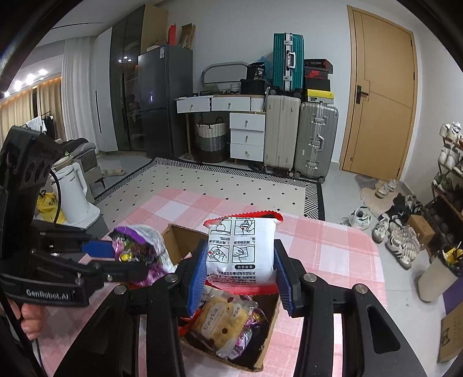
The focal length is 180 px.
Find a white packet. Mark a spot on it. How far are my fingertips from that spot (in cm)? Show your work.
Where the fingertips would meet: pixel (241, 250), depth ≈ 12.9 cm
White packet: pixel (240, 246), depth ≈ 11.2 cm
Forward = object depth − fingertip depth = 11.2 − 12.9 = -1.7 cm
Right of the fingertips ≈ -0.1 cm
Down from the fingertips ≈ -0.7 cm
Distance = √(forward² + right² + down²) = √((-1.7)² + (-0.1)² + (-0.7)²) = 1.8 cm
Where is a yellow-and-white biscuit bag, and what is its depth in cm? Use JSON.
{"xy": [223, 322], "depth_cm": 18.3}
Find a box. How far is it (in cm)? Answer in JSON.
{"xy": [174, 243], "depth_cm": 30.7}
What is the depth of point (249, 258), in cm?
10.6
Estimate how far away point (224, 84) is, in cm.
189.0
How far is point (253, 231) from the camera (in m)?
0.118
